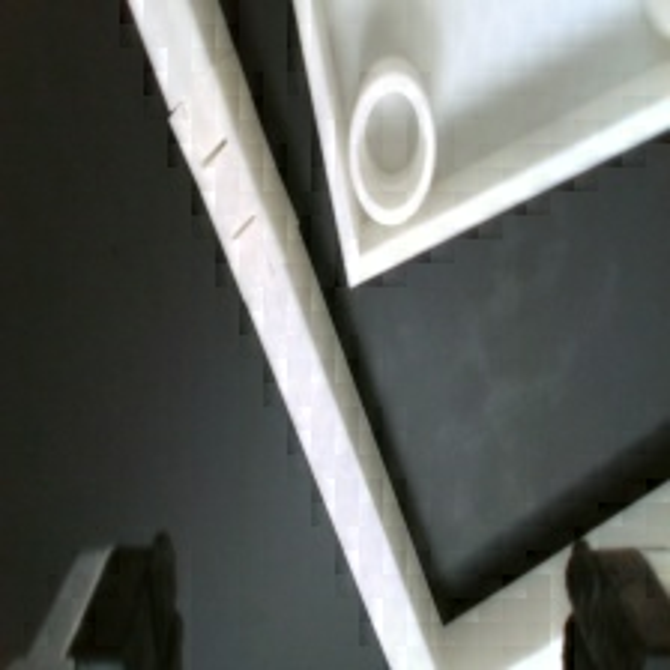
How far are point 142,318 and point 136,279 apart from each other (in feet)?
0.038

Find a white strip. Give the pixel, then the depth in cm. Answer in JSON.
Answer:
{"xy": [285, 330], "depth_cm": 20.0}

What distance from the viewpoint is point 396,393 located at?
23.2 centimetres

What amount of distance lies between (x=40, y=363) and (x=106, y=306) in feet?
0.150

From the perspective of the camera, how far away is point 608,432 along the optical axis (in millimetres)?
225

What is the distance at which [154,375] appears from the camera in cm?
24.4

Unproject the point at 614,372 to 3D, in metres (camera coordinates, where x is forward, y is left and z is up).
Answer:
(0.218, -0.126, -0.011)

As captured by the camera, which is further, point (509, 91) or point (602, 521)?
point (602, 521)

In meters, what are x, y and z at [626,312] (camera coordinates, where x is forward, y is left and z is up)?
(0.211, -0.128, 0.004)

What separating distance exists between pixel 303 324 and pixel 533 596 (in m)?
0.140

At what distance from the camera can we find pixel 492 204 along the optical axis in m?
0.176

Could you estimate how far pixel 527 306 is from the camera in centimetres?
21.5

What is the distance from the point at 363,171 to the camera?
0.185 metres

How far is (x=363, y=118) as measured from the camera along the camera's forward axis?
0.176 m

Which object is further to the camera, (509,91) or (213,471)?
(213,471)

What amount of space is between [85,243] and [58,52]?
0.050m

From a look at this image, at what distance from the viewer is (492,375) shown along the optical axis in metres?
0.225

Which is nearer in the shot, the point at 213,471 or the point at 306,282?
the point at 306,282
